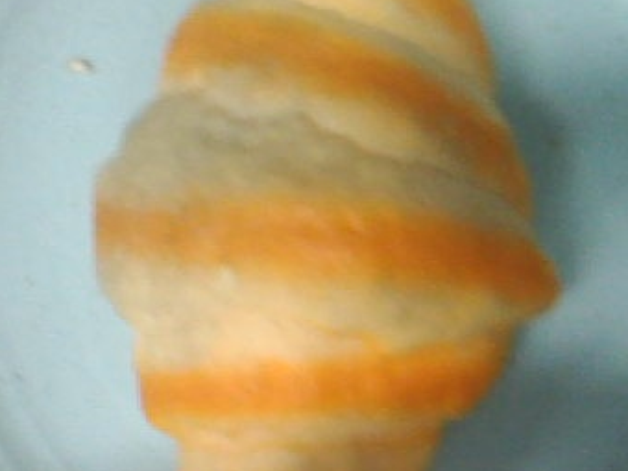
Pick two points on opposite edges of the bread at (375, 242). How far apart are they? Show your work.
Physical size ≈ 7.8 cm
Edge pixels: (129, 325), (529, 192)
Size in the image = sqrt((529 - 129)^2 + (325 - 192)^2) = 422 px
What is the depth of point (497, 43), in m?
0.20
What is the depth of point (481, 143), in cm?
16.6
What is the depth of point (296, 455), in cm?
15.1
